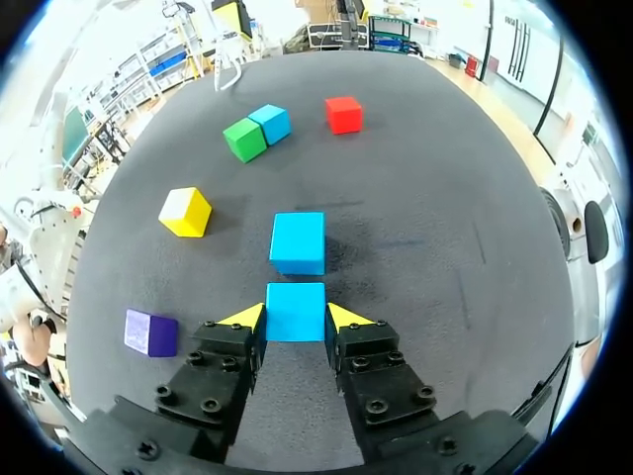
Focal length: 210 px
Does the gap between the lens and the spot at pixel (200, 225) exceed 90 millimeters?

Yes

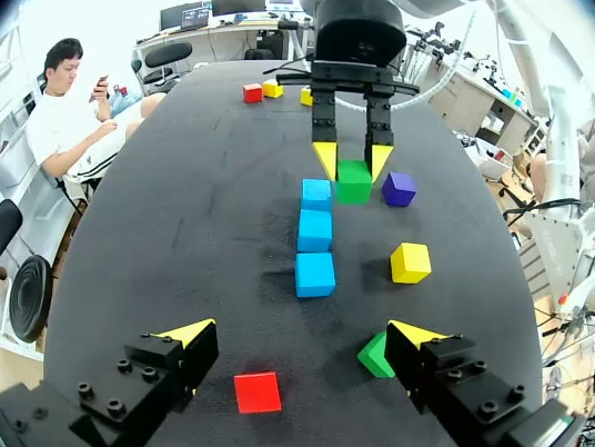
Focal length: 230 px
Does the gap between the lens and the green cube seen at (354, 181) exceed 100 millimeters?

Yes

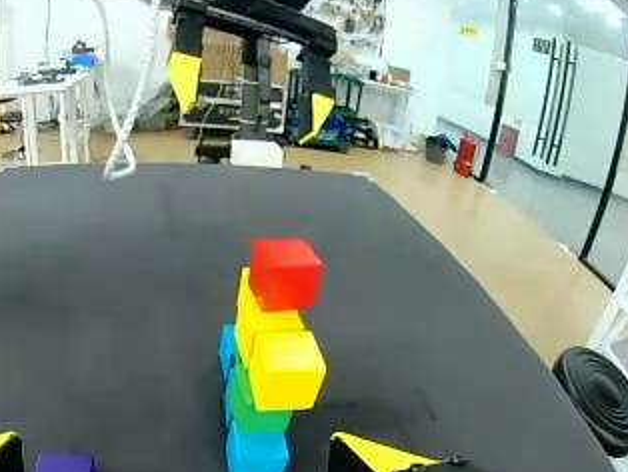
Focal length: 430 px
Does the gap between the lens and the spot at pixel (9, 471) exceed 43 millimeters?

Yes

